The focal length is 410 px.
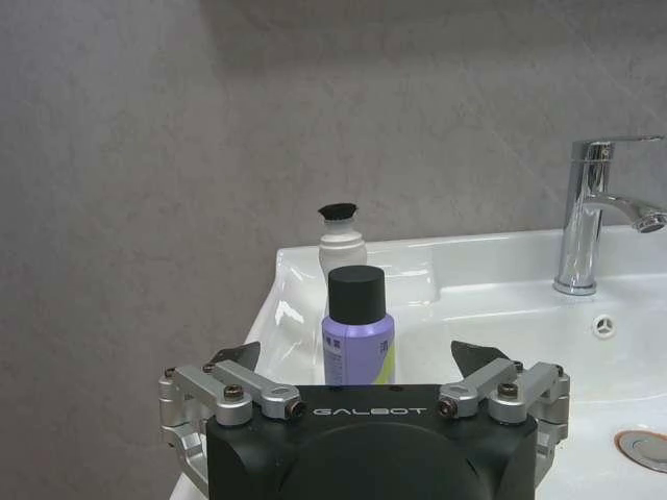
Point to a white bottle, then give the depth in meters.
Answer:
(340, 248), 0.346 meters

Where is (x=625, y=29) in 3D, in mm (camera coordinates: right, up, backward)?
(379, 295, -528)

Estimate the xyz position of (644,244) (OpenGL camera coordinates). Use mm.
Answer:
(431, 16, -564)

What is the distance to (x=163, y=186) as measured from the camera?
565 mm

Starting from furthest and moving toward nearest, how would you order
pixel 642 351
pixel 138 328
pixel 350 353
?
pixel 138 328 → pixel 642 351 → pixel 350 353

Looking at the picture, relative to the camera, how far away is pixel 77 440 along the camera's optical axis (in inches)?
25.80

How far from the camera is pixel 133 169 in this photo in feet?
1.84

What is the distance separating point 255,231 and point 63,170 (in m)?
0.28

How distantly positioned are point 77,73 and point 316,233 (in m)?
0.38

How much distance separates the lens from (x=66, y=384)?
63.1 cm

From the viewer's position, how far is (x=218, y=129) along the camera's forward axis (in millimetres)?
549

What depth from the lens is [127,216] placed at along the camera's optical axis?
574 mm

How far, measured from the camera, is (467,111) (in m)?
0.55

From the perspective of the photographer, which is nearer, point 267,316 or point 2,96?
point 267,316

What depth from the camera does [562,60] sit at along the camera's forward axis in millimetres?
535

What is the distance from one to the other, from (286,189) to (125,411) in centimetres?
44.0

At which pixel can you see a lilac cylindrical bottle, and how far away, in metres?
(357,326), 0.232 metres

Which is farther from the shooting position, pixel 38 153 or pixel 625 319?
pixel 38 153

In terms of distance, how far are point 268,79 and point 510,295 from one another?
426 mm
